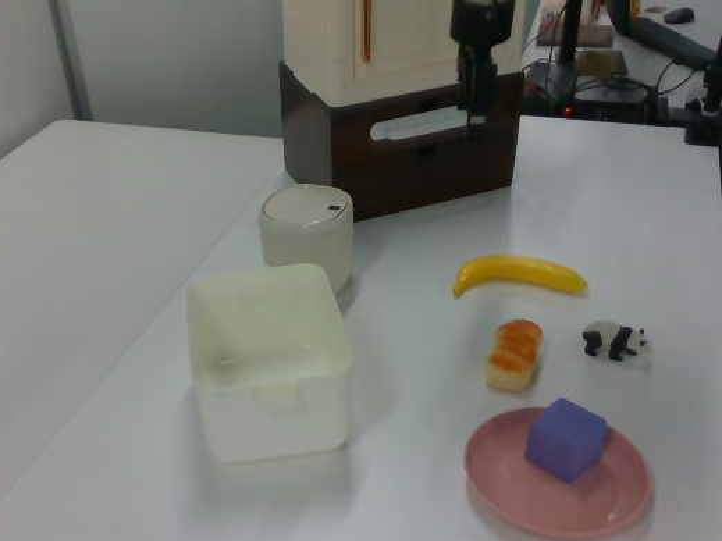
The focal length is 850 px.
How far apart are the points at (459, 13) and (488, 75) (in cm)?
8.3
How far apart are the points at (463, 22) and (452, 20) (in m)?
0.020
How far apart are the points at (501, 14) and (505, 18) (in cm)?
1.1
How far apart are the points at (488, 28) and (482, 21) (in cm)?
1.2
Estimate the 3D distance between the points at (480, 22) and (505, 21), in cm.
3.3
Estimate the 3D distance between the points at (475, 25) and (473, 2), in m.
0.027
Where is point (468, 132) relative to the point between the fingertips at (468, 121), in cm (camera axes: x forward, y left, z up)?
-4.2, 1.0, -2.5
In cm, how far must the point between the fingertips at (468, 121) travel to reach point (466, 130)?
5.1
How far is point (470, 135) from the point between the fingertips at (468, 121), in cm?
5.5
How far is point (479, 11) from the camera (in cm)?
100.7
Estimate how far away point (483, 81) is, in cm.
102.7
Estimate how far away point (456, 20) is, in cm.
103.1
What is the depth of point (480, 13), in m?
1.008
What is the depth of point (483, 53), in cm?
103.7
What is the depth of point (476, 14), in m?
1.010
